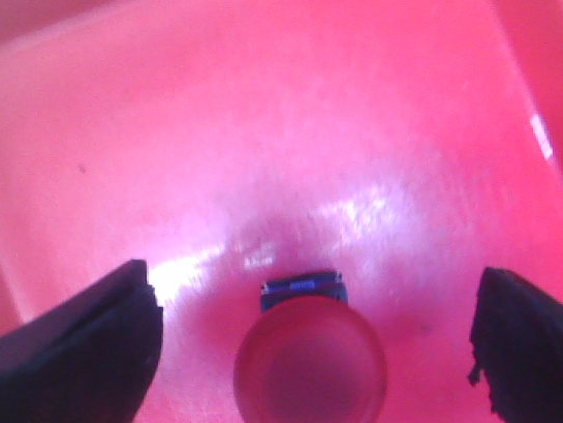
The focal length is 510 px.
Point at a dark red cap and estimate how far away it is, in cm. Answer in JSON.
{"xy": [310, 373], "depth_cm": 12.3}
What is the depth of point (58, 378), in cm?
7.2
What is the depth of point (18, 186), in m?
0.199
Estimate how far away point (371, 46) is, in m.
0.212
